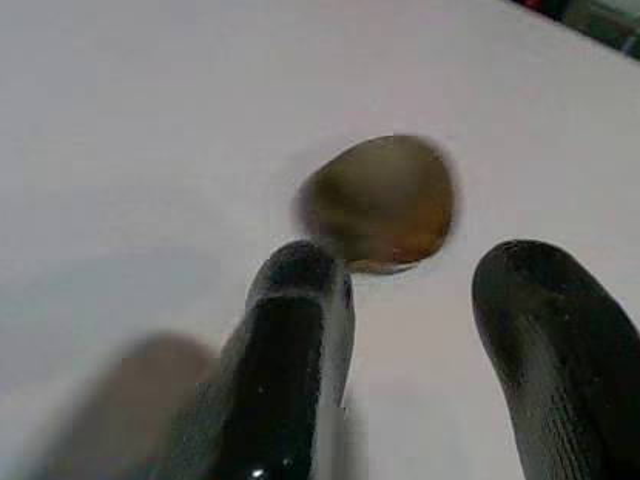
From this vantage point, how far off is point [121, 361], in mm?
It's 123 millimetres away.
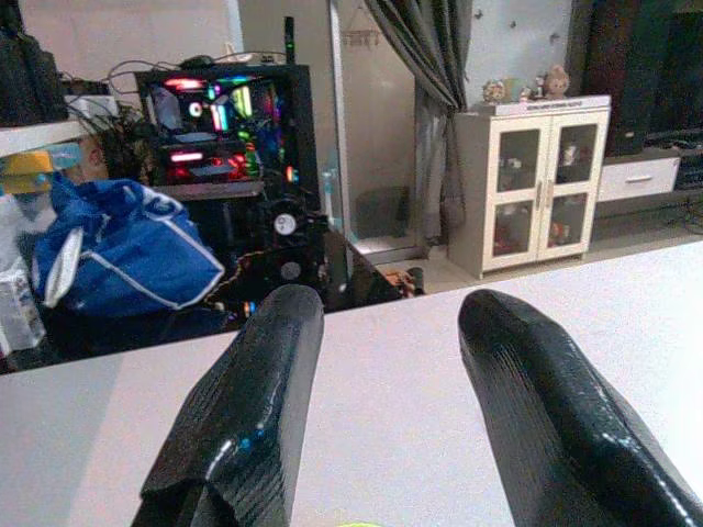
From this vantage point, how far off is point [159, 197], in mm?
It's 867 millimetres away.
